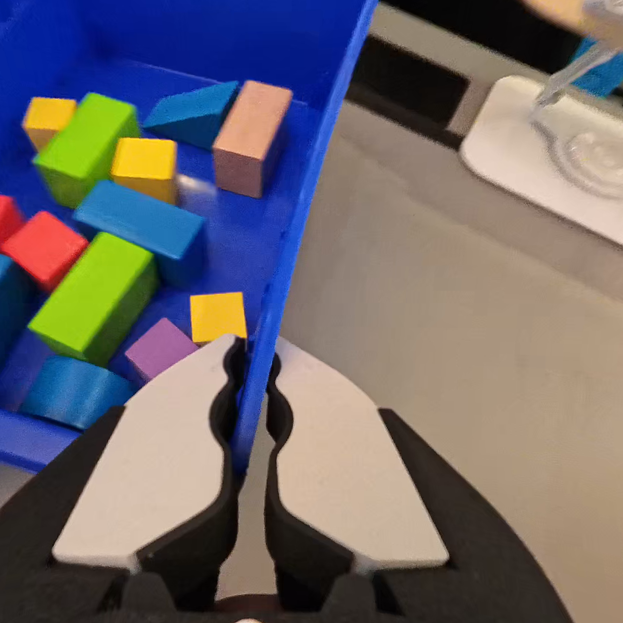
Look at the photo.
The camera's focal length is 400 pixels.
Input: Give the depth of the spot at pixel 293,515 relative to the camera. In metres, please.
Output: 0.07
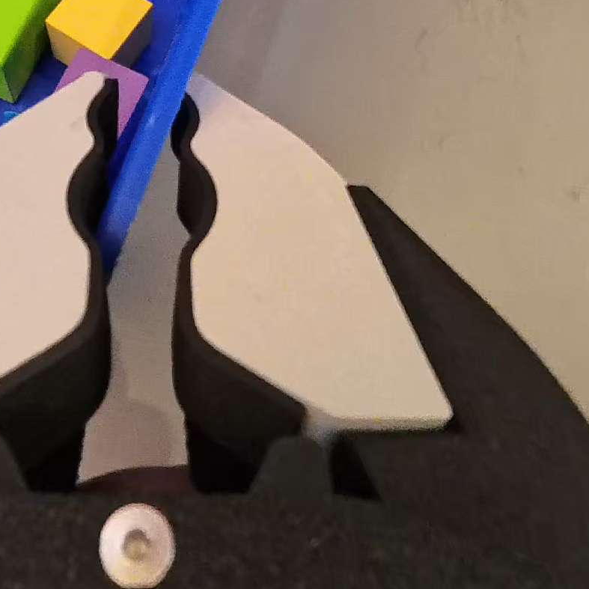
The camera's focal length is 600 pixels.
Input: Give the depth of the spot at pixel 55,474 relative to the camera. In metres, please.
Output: 0.18
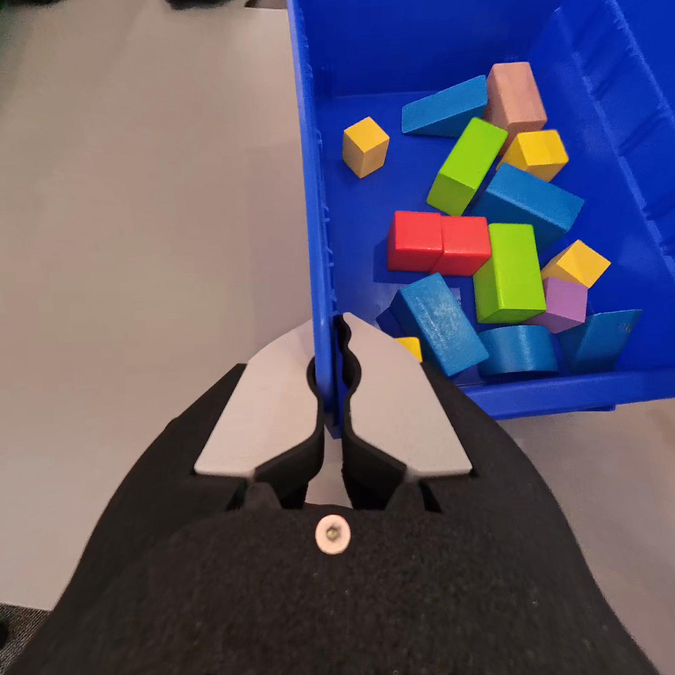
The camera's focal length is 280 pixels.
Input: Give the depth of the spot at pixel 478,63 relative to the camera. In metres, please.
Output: 0.24
